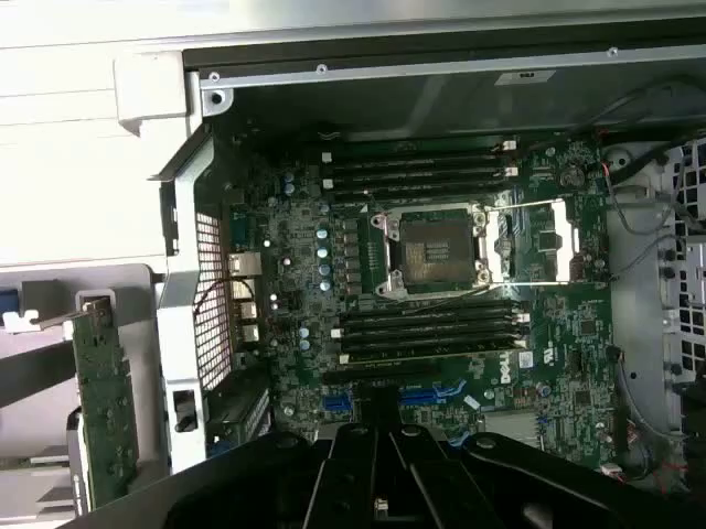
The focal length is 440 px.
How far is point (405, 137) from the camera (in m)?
0.346
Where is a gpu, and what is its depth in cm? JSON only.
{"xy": [104, 408], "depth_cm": 30.9}
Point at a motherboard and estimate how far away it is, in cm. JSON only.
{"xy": [441, 274], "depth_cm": 35.2}
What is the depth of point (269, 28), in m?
0.204
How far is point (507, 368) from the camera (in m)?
0.357
